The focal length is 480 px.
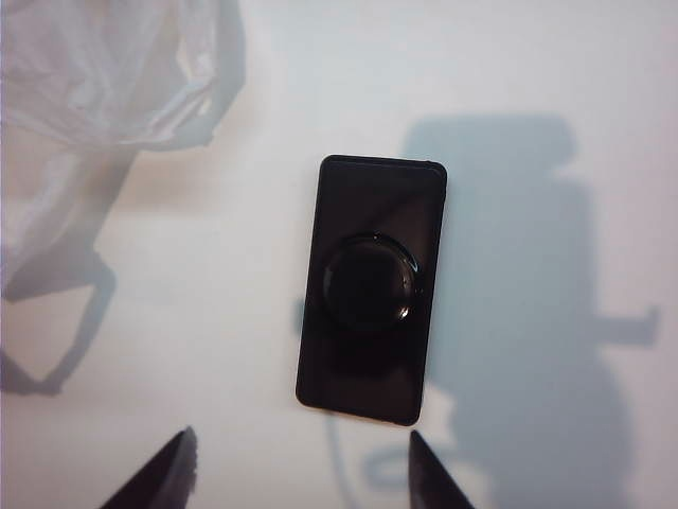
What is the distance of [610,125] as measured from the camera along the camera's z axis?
249mm

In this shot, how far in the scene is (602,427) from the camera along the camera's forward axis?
25.2 cm

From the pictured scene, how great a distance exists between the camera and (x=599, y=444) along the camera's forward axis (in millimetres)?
252

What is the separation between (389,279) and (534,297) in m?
0.078

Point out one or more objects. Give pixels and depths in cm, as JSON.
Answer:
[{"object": "power bank", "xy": [371, 287], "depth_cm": 25.6}]

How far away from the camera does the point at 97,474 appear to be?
315mm

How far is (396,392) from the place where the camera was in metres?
0.256

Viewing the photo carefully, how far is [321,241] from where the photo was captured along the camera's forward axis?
10.42 inches

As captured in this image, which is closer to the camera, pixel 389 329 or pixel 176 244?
pixel 389 329

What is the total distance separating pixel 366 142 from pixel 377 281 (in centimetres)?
8.1

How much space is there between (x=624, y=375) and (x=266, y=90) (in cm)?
25.2

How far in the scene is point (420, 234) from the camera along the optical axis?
253mm

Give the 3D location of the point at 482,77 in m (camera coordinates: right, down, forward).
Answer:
(0.074, -0.095, 0.262)

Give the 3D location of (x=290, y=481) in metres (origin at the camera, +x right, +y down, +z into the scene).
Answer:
(-0.032, 0.136, 0.288)

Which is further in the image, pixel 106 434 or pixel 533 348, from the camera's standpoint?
pixel 106 434

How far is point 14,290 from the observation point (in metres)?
0.326

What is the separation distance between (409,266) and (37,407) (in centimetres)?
26.9
